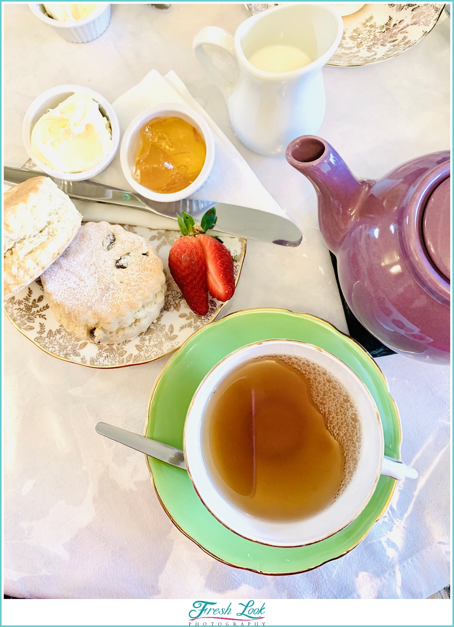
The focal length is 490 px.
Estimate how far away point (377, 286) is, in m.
0.23
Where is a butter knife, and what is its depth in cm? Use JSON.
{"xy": [196, 208], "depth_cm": 31.5}
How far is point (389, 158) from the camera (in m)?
0.33
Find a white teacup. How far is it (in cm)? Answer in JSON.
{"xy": [323, 517], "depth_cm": 24.5}
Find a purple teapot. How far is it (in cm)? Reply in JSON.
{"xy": [389, 245], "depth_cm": 22.6}
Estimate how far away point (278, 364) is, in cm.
28.3
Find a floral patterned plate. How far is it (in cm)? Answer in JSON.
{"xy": [128, 350], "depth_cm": 30.3}
